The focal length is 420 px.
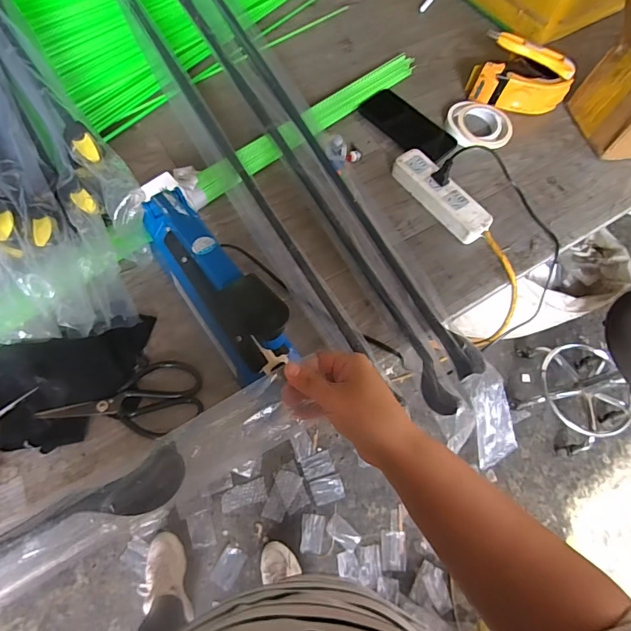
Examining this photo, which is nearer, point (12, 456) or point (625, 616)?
point (625, 616)

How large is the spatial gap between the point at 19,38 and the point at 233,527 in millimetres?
1109

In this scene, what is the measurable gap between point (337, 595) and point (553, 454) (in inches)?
41.01

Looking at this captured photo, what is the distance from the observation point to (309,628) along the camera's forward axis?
0.317 meters

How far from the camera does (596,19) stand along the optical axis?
77.7cm

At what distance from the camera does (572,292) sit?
1.065m

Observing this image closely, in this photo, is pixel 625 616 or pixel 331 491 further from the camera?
pixel 331 491

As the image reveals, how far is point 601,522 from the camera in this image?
111.8 cm

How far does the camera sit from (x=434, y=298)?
22.16 inches

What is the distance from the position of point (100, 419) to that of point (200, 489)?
2.437 feet

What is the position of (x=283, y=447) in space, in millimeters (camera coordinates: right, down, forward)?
(-91, 376, 1188)

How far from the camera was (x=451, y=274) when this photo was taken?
600 mm

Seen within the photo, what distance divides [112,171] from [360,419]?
0.428 m

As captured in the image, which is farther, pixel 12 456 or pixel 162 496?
pixel 12 456

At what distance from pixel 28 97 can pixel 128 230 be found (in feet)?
0.899

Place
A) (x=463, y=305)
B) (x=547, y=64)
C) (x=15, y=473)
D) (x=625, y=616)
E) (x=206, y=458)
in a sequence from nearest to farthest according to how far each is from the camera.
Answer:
1. (x=625, y=616)
2. (x=15, y=473)
3. (x=463, y=305)
4. (x=547, y=64)
5. (x=206, y=458)

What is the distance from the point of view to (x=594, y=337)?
1312 millimetres

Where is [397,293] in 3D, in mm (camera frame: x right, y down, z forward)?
(110, -29, 563)

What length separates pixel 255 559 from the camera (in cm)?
108.9

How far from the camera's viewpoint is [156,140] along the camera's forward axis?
25.41 inches

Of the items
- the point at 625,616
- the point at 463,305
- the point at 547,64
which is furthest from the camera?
the point at 547,64

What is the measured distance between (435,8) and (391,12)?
0.290ft

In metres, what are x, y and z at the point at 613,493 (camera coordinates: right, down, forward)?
(0.820, 0.490, 1.151)
